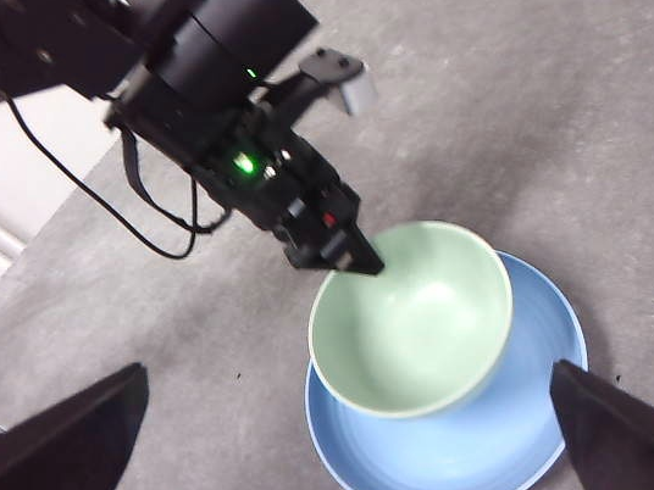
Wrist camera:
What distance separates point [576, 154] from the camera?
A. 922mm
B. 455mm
B. 455mm

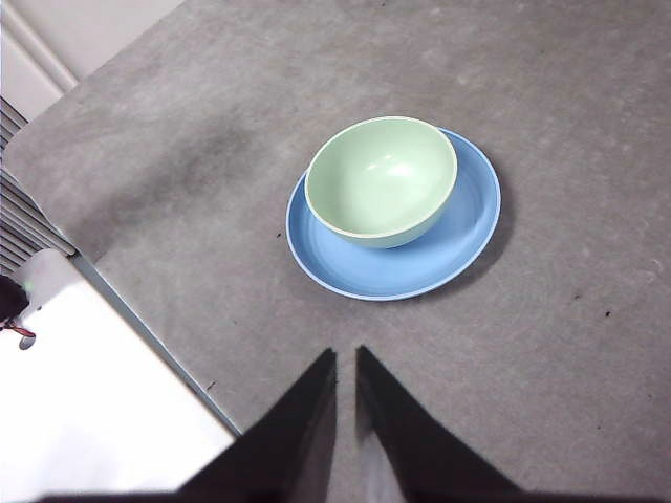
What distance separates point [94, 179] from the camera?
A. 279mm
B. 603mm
B. 603mm

